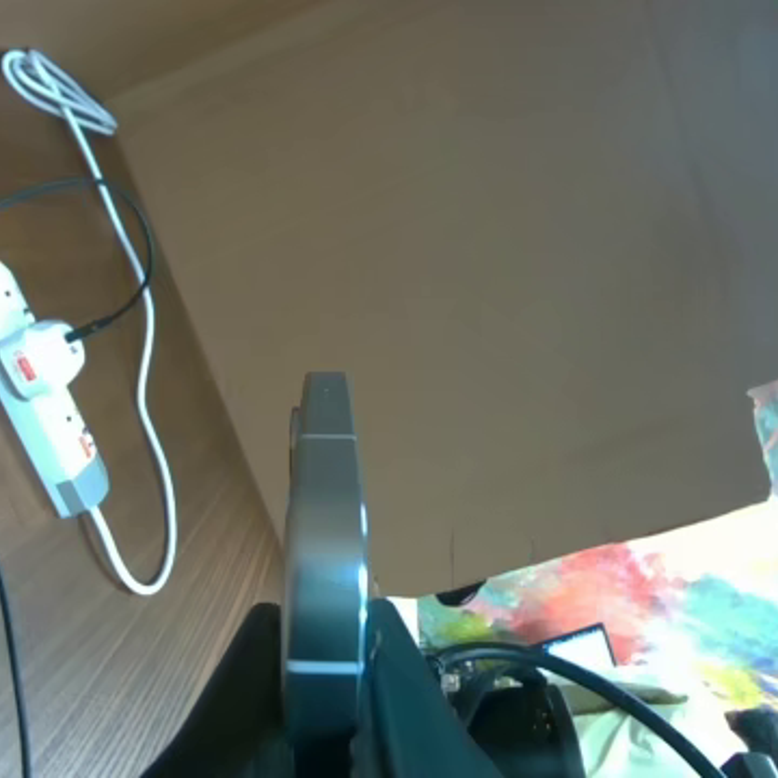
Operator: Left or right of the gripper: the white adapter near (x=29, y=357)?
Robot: Left, no doubt.
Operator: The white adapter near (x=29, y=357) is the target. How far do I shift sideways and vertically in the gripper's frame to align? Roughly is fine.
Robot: It's 20 cm to the left and 12 cm down in the gripper's frame.
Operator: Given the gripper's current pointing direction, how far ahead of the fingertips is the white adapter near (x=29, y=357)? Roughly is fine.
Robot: Something like 38 cm.
